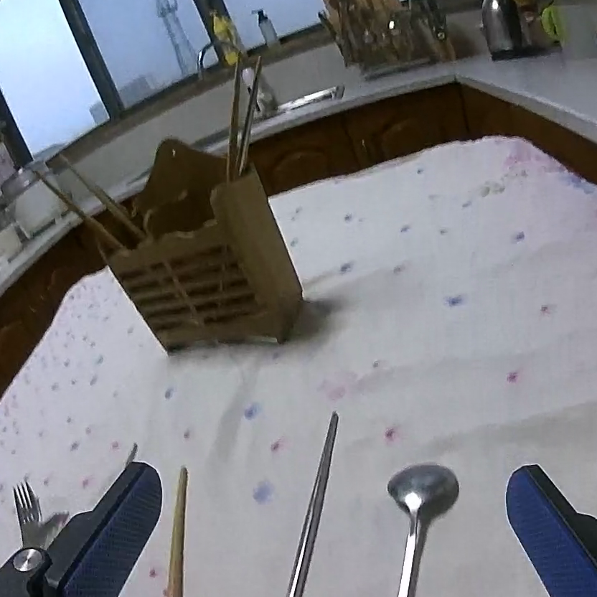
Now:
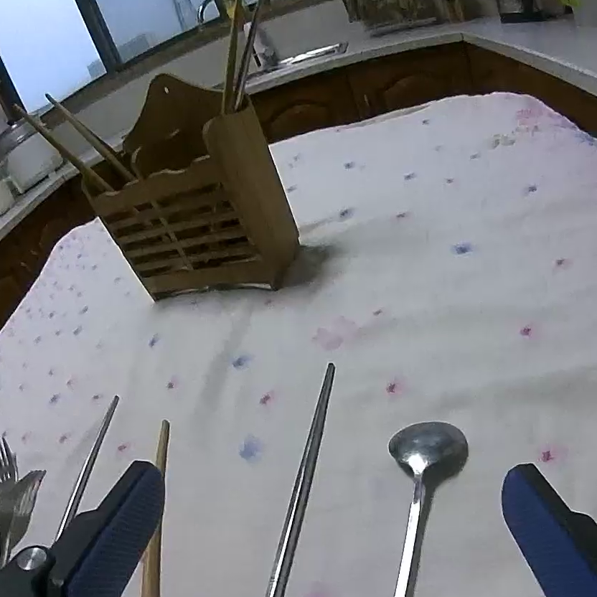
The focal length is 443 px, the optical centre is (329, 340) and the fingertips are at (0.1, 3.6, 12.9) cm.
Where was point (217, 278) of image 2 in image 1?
[227, 333]
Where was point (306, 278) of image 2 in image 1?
[310, 332]
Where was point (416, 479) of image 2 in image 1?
[412, 515]
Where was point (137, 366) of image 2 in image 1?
[153, 416]
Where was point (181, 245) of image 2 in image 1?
[192, 302]
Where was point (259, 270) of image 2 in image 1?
[266, 325]
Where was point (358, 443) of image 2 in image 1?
[359, 485]
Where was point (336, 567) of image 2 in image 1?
[341, 595]
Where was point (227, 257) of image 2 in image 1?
[235, 313]
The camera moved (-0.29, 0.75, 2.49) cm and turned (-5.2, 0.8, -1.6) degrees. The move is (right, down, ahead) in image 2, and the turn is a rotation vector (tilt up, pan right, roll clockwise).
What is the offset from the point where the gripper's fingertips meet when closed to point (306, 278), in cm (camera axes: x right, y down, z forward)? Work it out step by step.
Same point in image 1: (310, 332)
Lens distortion: small
Without the rotation = (310, 332) rotated by (5.2, -0.8, 1.6) degrees = (304, 291)
Parallax in y = 291 - 278 = 13 px
Pixels from centre = 291 - 340 = -49 px
Depth = (focal length × move down - pixels from centre × move ahead) / parallax = (443 × 0.75 - (-49) × 2.49) / 13 = (332.25 - (-122.01)) / 13 = 454.26 / 13 = 34.9 cm
Right of the camera = (x - centre x) × depth / focal length = (306 - 329) × 34.9 / 443 = -1.8 cm
Down from the camera = (y - centre y) × depth / focal length = (278 - 340) × 34.9 / 443 = -4.9 cm
From the fingertips = (right, down, depth) - fingertips = (-1.8, -4.9, 34.9) - (0.1, 3.6, 12.9) = (-1.9, -8.5, 22.0) cm
Between the fingers? no
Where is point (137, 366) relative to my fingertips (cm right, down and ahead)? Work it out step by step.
Same point in image 1: (153, 416)
Lens distortion: too large to triangulate
Estimated depth ≈ 33.0 cm
Right of the camera ≈ -15.3 cm
Down from the camera ≈ 2.1 cm
From the fingertips = (right, down, depth) - fingertips = (-15.3, 2.1, 33.0) - (0.1, 3.6, 12.9) = (-15.4, -1.5, 20.1) cm
Between the fingers? no
